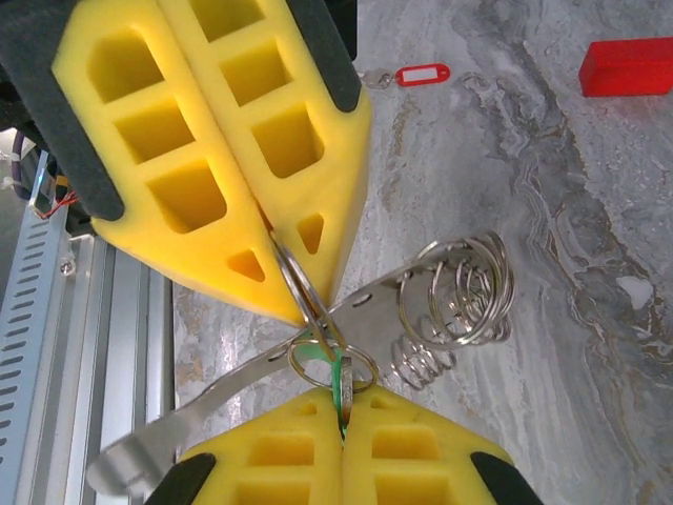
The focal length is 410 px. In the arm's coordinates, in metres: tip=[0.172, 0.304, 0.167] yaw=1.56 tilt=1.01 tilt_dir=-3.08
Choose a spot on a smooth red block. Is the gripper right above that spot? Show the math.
Smooth red block: pixel (617, 67)
Spot straight below the gripper: (377, 468)
Offset right in the image ≈ 0.198 m
Offset up in the image ≈ 0.255 m
Image right, in the arm's axes = (cos(yaw), sin(yaw)) = (cos(1.56), sin(1.56)) = (0.011, 1.000)
Image up, in the arm's axes = (-sin(yaw), cos(yaw)) = (-1.000, 0.011)
Move = offset right × image right + offset up × image up = 0.198 × (0.011, 1.000) + 0.255 × (-1.000, 0.011) = (-0.253, 0.201) m
Target = tip + move = (0.172, 0.304) + (-0.253, 0.201) = (-0.081, 0.505) m
Distance to move = √((-0.253)² + 0.201²) = 0.323 m
Lined up (within 0.02 m)? 0.323 ≥ 0.02, so no
